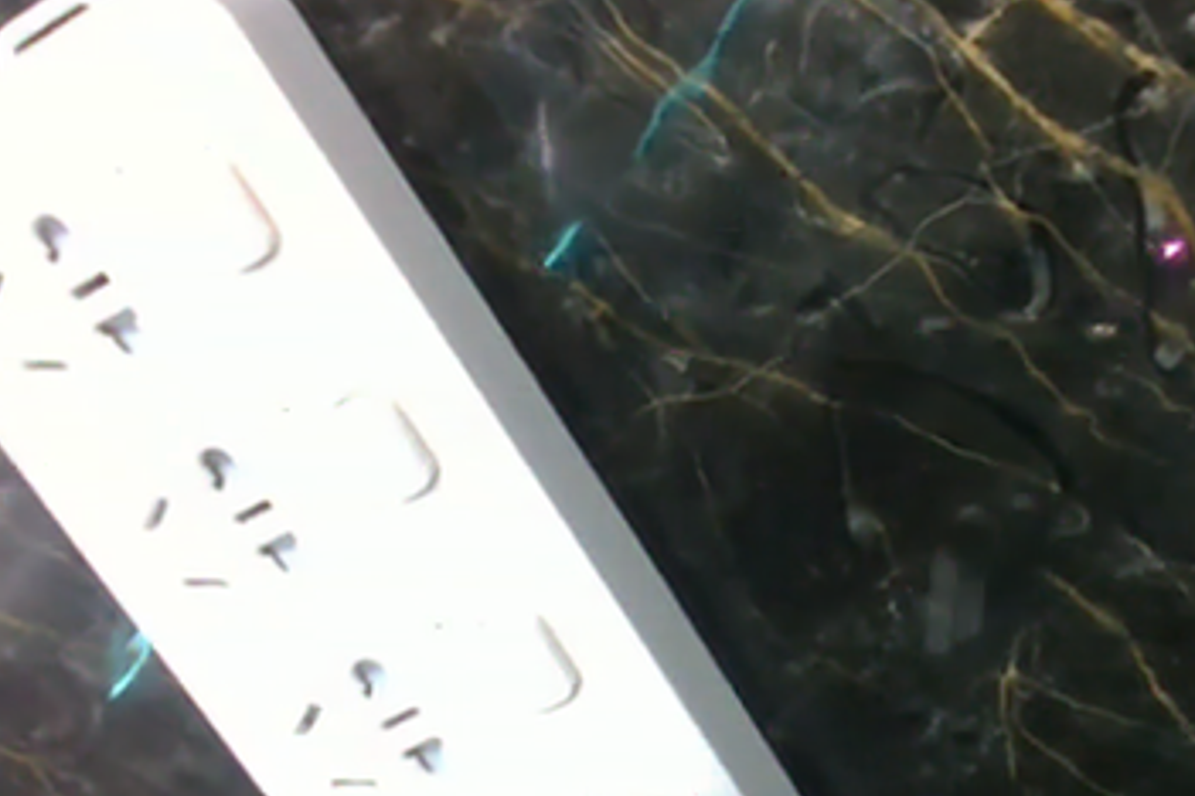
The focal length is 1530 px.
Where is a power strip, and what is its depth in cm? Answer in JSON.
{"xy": [151, 250], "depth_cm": 22.9}
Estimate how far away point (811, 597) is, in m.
0.275
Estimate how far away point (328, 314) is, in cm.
23.1
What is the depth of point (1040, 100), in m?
0.241
